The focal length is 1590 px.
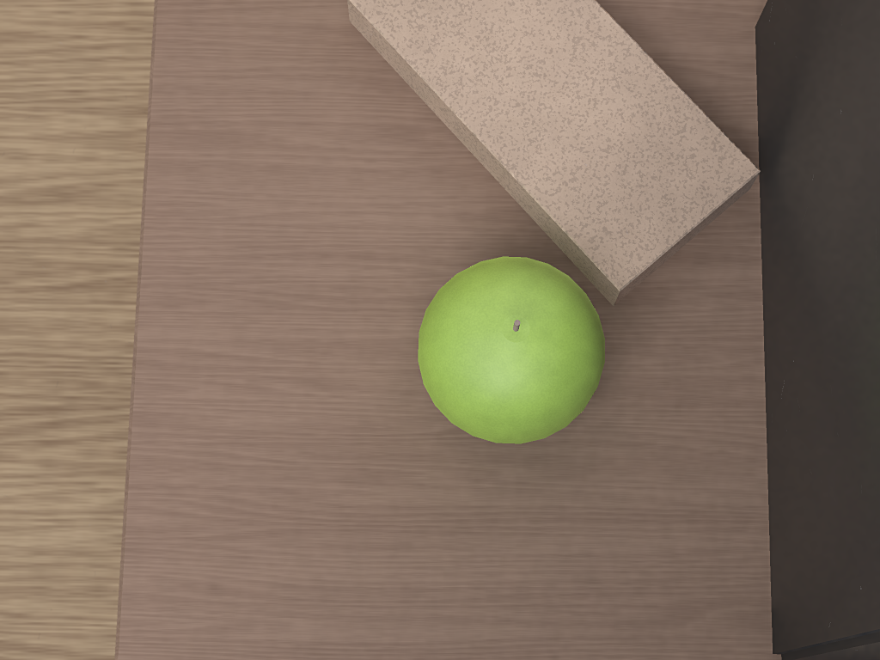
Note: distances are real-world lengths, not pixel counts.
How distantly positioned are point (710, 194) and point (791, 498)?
5.87 inches

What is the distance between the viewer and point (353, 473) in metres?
0.738

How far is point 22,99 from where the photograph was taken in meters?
1.433

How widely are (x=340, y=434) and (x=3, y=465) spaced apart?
69.2 centimetres

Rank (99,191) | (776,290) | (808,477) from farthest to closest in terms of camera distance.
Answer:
(99,191) > (776,290) > (808,477)

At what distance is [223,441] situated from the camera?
74.1cm

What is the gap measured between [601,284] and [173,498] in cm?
22.3

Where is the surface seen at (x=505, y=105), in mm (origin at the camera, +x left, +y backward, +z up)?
(-31, -755, 106)

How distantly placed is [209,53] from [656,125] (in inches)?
8.78

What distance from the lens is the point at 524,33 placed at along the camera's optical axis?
2.506 feet

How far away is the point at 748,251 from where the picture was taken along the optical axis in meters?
0.767

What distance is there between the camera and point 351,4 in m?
0.771

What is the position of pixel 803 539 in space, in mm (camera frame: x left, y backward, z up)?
(-152, -667, -88)

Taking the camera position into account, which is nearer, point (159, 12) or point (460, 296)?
point (460, 296)

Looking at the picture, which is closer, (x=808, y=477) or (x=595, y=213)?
(x=808, y=477)

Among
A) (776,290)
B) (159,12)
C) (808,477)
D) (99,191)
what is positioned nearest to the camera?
(808,477)

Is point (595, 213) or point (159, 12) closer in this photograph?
point (595, 213)

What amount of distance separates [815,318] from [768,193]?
116 mm

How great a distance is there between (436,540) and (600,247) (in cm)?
15.5

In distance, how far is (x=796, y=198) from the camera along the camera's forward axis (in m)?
0.695

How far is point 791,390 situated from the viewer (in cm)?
69.6

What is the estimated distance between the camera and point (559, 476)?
0.739m

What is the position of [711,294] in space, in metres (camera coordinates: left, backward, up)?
(-0.130, -0.761, 0.017)
